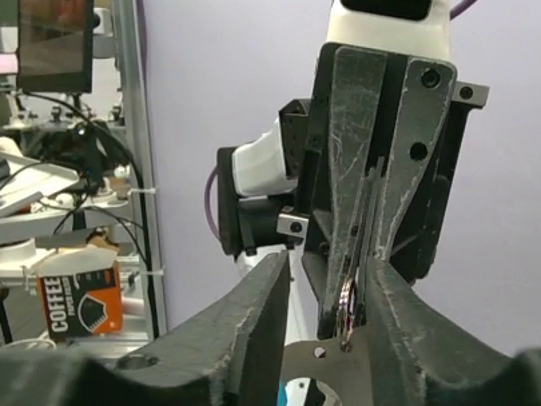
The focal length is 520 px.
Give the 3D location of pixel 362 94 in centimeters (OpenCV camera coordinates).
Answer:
(3.9, -4.5, 21.5)

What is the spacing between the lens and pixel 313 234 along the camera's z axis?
0.24 metres

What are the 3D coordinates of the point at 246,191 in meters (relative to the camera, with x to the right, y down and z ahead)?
(-0.024, -0.012, 0.568)

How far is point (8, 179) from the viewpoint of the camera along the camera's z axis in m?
0.61

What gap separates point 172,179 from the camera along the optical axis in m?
0.81

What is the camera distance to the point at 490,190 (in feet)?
2.51

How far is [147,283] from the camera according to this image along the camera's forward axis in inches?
32.97

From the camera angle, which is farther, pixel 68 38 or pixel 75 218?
pixel 75 218

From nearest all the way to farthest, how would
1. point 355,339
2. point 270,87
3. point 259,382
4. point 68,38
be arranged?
point 259,382, point 355,339, point 68,38, point 270,87

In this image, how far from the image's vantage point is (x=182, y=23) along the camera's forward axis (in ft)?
2.45

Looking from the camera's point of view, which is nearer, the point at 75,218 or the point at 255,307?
the point at 255,307

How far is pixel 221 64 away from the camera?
753 mm

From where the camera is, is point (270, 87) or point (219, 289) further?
point (219, 289)

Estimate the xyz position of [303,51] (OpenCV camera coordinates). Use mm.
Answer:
(48, -212, 733)

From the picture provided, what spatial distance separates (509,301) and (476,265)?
0.287 ft

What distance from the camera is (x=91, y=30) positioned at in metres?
0.61

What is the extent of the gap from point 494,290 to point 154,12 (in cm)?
66.2

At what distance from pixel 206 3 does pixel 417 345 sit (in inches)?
28.58

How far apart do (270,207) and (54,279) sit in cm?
60.1

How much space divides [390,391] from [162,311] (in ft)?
2.65

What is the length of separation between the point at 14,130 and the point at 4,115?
65.1cm

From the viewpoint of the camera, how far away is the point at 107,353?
993mm

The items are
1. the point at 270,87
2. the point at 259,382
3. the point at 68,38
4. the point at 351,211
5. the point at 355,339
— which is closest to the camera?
the point at 259,382
